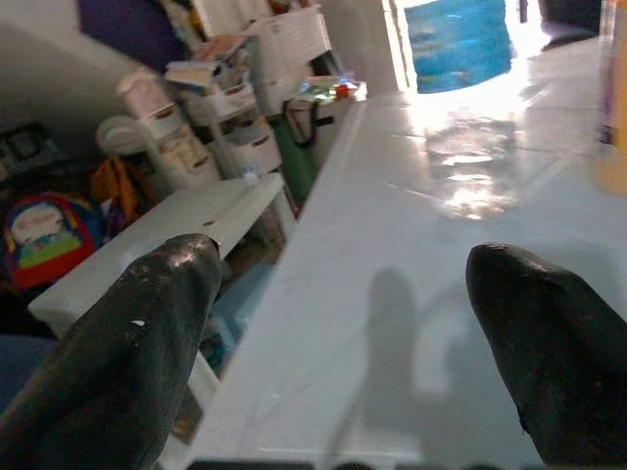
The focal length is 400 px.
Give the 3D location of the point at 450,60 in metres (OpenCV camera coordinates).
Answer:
(0.078, -0.101, 0.232)

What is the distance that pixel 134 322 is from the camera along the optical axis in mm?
65

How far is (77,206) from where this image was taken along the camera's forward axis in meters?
1.259

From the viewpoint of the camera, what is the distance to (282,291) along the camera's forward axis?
290mm

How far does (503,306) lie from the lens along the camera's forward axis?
86 mm

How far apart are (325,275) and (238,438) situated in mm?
128

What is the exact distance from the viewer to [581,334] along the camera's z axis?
0.065 metres

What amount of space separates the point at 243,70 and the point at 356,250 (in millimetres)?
1359

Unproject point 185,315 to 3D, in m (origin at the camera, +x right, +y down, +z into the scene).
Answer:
(-0.026, 0.017, 0.080)

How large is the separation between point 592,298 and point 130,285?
8.3cm

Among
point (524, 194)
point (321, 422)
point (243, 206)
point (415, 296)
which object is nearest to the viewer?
point (321, 422)

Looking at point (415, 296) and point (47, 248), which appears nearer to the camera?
point (415, 296)

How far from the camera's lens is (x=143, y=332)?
6.5 cm

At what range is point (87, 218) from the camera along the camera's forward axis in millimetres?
1247

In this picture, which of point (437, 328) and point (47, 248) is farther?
point (47, 248)

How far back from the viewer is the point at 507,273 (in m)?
0.086

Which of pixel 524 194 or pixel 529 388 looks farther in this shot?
pixel 524 194

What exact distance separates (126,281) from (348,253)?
243 millimetres

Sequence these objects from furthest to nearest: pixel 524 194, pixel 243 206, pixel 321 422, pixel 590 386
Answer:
pixel 243 206 > pixel 524 194 > pixel 321 422 > pixel 590 386

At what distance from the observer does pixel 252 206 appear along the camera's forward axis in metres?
1.144

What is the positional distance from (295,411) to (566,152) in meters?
0.320

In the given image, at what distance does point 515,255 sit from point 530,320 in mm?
17

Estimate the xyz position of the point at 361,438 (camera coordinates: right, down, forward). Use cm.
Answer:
(1.9, 9.1, 17.5)
